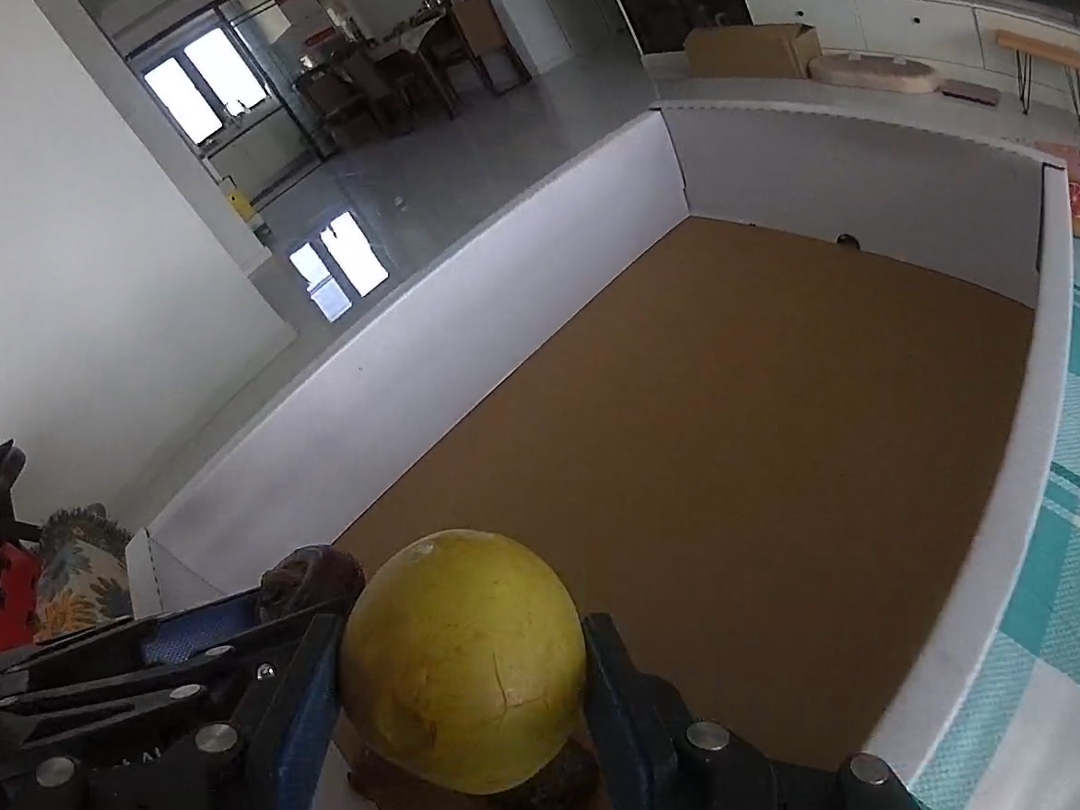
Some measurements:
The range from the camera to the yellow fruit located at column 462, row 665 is 9 cm.
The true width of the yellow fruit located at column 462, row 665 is 5 cm.
